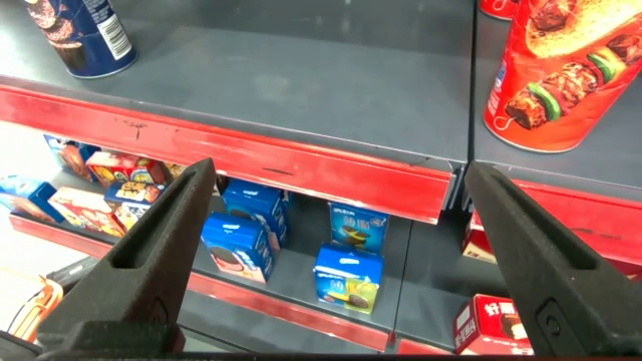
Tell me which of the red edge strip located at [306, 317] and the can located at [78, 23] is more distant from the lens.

Of the red edge strip located at [306, 317] and the can located at [78, 23], the one farther from the camera is the red edge strip.

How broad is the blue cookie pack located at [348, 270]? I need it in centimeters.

The true width of the blue cookie pack located at [348, 270] is 9.9 cm.

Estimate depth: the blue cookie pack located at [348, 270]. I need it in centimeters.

Seen from the camera, the blue cookie pack located at [348, 270] lies at a depth of 49.7 cm.

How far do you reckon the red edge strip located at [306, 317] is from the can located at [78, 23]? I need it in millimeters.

Straight-line distance, the red edge strip located at [306, 317] to the can located at [78, 23]: 543 mm.

